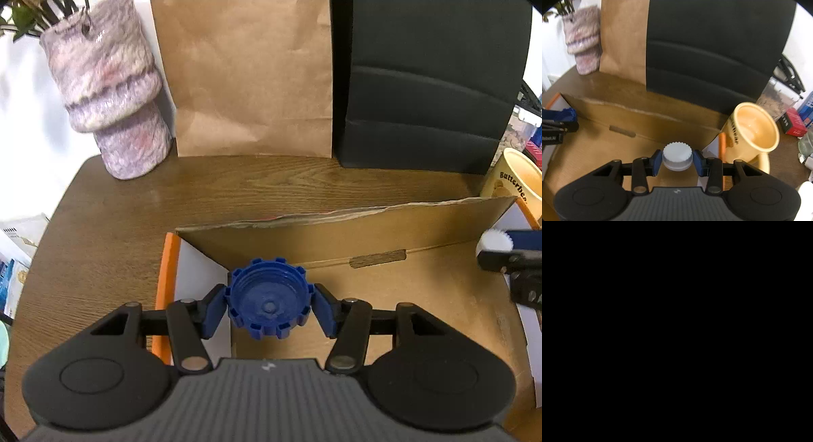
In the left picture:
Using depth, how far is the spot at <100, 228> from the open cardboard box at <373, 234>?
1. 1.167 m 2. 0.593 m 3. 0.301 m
3. 0.301 m
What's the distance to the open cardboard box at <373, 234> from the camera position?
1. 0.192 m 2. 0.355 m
1. 0.192 m
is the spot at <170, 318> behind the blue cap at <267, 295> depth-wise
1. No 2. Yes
1. No
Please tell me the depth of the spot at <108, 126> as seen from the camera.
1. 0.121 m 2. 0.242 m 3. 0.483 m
2. 0.242 m
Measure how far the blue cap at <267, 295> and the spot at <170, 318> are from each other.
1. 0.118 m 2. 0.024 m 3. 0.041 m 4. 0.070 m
4. 0.070 m
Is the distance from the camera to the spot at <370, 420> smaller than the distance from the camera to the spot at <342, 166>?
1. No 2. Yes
2. Yes
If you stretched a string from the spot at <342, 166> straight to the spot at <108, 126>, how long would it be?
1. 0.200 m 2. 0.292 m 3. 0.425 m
2. 0.292 m
